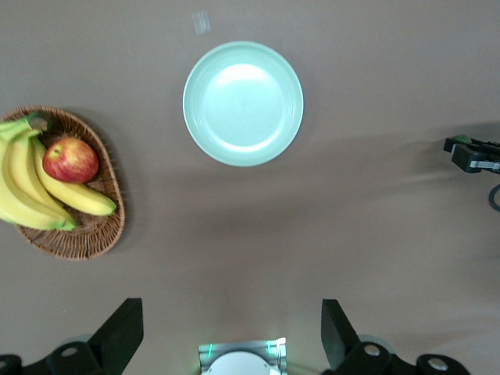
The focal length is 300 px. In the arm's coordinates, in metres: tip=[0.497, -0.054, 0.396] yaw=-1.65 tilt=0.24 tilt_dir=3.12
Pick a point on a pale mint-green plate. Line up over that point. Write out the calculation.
Pale mint-green plate: pixel (243, 102)
Spot straight below the gripper: (242, 154)
Error right in the image ≈ 0.003 m
Error up in the image ≈ 0.087 m
Image right, in the arm's axes = (cos(yaw), sin(yaw)) = (cos(-1.65), sin(-1.65)) = (-0.079, -0.997)
Image up, in the arm's axes = (-sin(yaw), cos(yaw)) = (0.997, -0.079)
Move = error right * image right + error up * image up = 0.003 * (-0.079, -0.997) + 0.087 * (0.997, -0.079) = (0.087, -0.010) m
Goal = tip + move = (0.497, -0.054) + (0.087, -0.010) = (0.584, -0.064) m
Distance to move = sqrt(0.087^2 + (-0.010)^2) = 0.088 m
Lined up before the move (within 0.02 m)? 0.088 >= 0.02, so no
